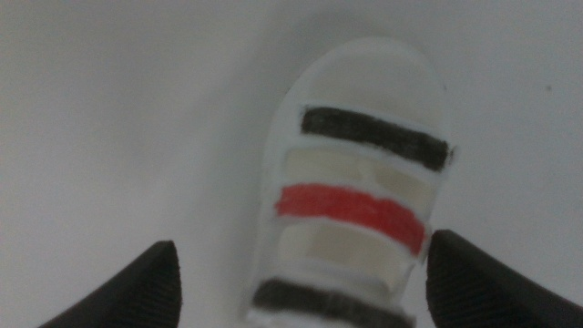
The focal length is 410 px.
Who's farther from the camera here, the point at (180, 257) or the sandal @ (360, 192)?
The point at (180, 257)
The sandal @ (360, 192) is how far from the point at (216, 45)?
0.076 m
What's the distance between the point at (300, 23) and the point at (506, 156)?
0.080 m
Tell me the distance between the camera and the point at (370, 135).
0.098 m
